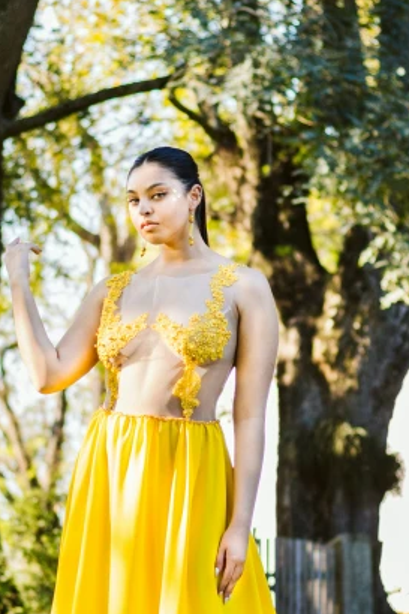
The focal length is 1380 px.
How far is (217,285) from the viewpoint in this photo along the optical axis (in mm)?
4193

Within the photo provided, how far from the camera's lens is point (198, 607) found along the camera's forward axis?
12.8 ft

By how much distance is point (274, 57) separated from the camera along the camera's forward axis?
38.6 ft

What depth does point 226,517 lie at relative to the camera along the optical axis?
410cm

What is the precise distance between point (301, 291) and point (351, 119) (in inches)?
113

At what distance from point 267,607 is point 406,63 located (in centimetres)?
948

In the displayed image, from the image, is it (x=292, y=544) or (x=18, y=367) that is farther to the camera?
(x=18, y=367)

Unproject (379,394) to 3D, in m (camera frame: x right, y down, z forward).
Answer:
(1.77, 0.89, 13.91)

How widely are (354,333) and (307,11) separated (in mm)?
3257

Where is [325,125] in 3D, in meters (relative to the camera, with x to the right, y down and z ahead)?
(1.06, -1.59, 12.21)

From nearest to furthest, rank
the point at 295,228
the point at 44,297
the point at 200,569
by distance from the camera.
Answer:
the point at 200,569 < the point at 295,228 < the point at 44,297

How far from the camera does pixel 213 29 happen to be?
12264 mm

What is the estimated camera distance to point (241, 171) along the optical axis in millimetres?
14754

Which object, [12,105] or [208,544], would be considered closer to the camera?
[208,544]

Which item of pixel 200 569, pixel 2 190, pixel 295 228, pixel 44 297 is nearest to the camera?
pixel 200 569

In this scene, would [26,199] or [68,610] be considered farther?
[26,199]

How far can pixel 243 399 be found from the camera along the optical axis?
13.5ft

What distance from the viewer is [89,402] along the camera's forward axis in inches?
1325

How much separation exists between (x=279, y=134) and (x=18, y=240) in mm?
10041

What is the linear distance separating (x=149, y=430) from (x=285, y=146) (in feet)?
34.6

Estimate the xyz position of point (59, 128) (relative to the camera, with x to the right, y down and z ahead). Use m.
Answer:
(-1.67, -2.05, 15.95)

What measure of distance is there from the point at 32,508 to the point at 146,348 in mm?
8482

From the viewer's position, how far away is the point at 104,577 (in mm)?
4037
